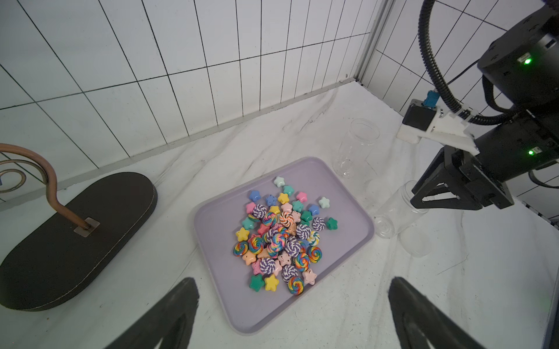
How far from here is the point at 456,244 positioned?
0.416 meters

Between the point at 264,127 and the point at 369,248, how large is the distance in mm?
365

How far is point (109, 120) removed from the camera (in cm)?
36.2

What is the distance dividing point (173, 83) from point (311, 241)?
0.394 meters

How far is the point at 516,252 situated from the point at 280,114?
629 mm

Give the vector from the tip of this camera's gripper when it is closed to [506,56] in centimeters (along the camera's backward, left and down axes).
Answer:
(-7.4, -18.7, -14.7)

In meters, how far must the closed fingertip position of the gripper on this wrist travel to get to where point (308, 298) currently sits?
0.259

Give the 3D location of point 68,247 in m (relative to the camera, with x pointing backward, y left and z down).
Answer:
(-0.284, 0.321, 0.098)

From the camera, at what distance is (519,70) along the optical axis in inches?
6.72

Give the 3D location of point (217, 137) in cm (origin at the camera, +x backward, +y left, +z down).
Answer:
(-47.8, 17.4, -8.7)

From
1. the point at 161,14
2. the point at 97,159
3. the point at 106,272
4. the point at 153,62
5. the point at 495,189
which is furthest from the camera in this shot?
the point at 97,159

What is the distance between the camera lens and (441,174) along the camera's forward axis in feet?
0.829

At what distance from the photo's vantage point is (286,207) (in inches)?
15.08

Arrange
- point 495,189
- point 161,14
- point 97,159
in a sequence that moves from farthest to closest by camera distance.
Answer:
point 97,159
point 161,14
point 495,189

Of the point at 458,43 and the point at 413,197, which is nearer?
the point at 413,197

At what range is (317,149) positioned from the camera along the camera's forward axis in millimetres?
511

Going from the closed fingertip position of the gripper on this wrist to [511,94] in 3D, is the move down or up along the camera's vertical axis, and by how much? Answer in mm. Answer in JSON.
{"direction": "up", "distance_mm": 122}

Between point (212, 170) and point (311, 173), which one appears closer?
point (212, 170)

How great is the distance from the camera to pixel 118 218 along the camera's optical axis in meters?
0.317

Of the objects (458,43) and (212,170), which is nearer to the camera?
(212,170)

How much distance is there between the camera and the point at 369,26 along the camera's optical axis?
0.652 metres

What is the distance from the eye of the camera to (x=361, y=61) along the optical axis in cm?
74.7

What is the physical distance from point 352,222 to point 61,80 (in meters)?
0.529

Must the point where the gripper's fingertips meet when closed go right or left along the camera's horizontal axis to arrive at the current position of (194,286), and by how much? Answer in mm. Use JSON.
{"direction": "left", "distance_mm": 45}

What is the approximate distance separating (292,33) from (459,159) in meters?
0.446

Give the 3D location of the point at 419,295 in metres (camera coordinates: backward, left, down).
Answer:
(-0.080, -0.053, 0.046)

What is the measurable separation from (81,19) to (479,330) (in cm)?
75.0
